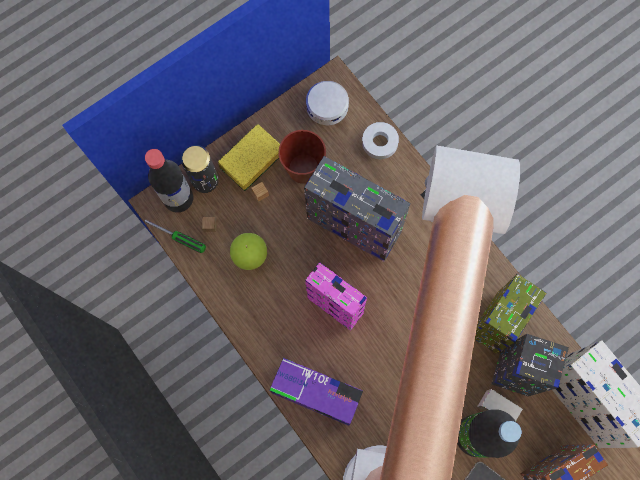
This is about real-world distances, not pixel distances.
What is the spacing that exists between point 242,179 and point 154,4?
1240mm

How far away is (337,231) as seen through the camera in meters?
1.56

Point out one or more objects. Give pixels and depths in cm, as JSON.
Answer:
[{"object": "can", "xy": [200, 168], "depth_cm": 149.3}]

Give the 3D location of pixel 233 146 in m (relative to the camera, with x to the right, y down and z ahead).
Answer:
(-0.170, -0.184, 1.611)

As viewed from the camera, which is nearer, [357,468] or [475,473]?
[357,468]

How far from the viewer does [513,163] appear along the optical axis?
1072 millimetres

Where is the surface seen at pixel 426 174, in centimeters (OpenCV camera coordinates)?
(21.1, -13.0, 162.4)

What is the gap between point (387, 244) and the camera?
57.18 inches

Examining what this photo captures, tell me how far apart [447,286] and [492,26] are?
176.2 centimetres

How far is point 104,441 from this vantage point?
4.522 ft

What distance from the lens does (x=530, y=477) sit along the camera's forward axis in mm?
1413

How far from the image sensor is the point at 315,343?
1543mm

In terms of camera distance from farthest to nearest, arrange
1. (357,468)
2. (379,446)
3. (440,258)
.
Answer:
(379,446) > (357,468) > (440,258)

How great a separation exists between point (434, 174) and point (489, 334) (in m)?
0.48

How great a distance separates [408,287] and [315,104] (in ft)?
1.33

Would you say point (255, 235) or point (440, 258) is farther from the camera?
point (255, 235)

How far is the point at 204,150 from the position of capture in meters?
1.50

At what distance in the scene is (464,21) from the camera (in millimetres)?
2564
